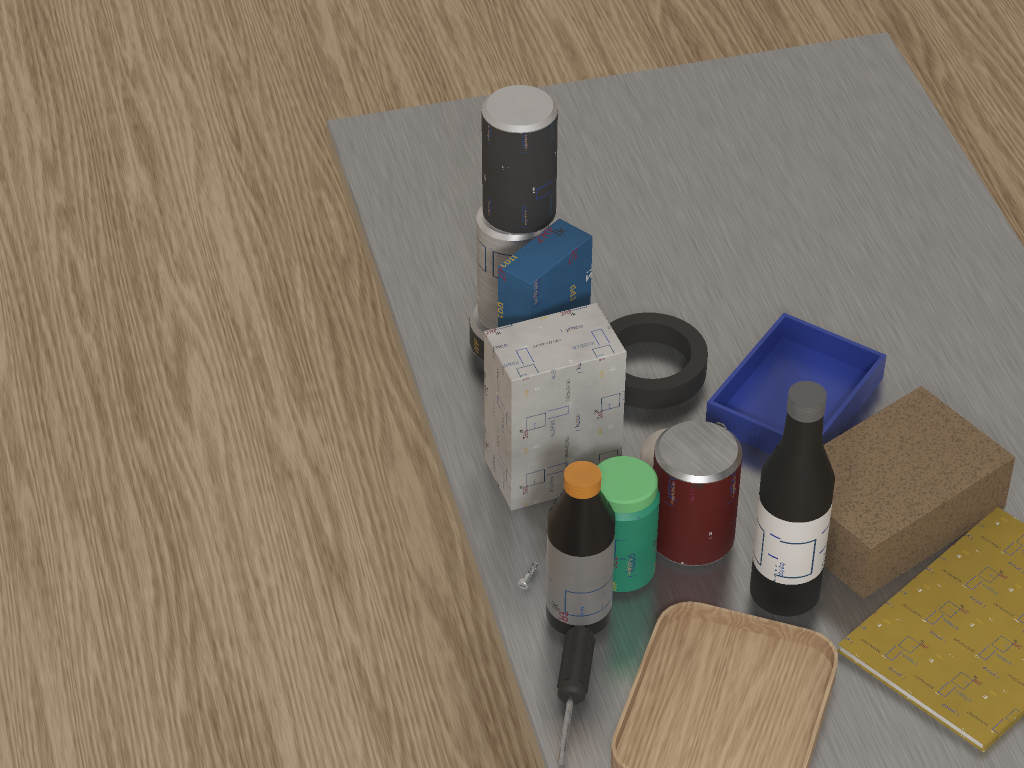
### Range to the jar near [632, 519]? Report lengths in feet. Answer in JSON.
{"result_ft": 7}

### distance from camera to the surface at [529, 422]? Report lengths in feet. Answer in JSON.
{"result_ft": 7}

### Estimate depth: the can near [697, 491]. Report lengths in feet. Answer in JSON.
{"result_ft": 7}

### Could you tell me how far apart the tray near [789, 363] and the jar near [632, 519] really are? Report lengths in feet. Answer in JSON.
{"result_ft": 1}

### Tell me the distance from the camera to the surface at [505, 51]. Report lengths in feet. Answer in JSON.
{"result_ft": 13}

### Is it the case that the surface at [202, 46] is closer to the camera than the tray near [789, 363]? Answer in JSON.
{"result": false}

